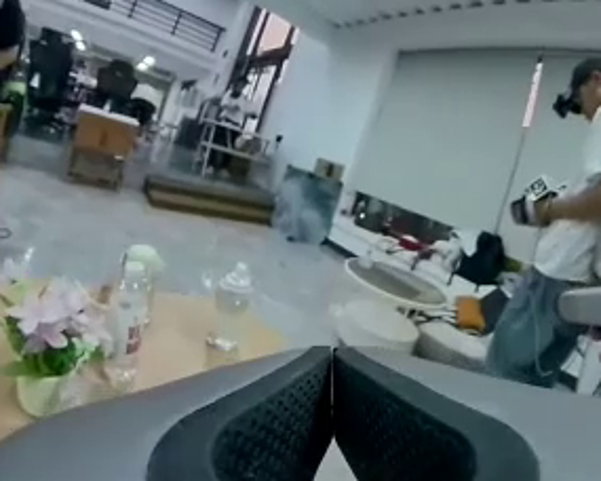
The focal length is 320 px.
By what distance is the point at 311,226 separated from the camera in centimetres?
362.7

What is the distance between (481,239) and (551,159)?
92.2 centimetres

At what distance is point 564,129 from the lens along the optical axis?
6.739ft

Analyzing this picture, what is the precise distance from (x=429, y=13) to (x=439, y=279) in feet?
9.174

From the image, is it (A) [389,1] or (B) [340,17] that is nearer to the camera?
(A) [389,1]

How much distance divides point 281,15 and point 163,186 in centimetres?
259.9

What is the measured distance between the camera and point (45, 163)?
9.538ft

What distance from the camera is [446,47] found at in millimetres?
2803

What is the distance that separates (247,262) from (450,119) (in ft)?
7.884

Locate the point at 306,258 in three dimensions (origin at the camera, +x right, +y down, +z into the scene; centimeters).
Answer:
(6.2, 17.8, 314.1)

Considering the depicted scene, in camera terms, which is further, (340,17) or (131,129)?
(340,17)

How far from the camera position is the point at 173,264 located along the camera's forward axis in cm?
208.3

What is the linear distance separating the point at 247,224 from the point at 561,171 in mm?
3171

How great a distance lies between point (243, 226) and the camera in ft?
11.624

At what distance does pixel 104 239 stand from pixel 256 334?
5.663ft

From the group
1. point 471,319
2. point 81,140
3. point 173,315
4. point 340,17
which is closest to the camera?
point 173,315

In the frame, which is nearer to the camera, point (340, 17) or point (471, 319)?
point (471, 319)

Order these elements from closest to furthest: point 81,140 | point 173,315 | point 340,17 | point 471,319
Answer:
point 173,315
point 471,319
point 81,140
point 340,17

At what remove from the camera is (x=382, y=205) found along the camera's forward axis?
3.471m

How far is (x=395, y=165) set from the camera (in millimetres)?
3346

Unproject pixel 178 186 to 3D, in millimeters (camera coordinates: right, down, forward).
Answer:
(-1401, -589, 3507)

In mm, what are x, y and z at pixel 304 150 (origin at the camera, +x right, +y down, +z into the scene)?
(52, -1236, 4278)

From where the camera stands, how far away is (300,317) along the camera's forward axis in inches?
77.24
